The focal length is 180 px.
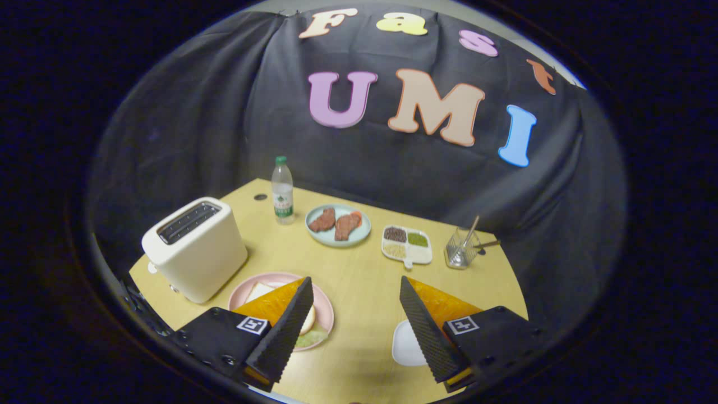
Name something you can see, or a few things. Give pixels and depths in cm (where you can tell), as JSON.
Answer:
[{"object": "water bottle", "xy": [282, 191]}, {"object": "divided dish", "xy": [407, 245], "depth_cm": 52.9}, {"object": "yellowish wood table", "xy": [359, 281], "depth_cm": 40.8}, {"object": "clear holder", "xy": [460, 250]}]

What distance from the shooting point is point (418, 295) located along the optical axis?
4.35 inches

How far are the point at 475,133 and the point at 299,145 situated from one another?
78.0 cm

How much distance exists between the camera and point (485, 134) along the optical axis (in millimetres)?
560

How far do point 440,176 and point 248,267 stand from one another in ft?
2.497

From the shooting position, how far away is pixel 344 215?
2.018 feet

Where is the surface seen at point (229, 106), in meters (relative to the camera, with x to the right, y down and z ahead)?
(-0.634, -0.554, 0.553)

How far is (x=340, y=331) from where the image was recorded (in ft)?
0.908

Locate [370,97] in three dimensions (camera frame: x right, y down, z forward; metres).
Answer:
(0.027, -0.510, 0.605)

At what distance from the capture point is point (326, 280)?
395 mm

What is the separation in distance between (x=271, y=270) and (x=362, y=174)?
0.575 meters

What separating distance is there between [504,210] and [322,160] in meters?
0.876

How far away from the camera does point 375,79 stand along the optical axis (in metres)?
0.554

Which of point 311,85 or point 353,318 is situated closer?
point 353,318

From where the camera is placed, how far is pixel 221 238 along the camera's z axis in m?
0.290

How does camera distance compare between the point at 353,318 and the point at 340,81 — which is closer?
the point at 353,318

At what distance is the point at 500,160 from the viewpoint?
1.930 feet

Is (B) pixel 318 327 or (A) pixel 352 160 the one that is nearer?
(B) pixel 318 327
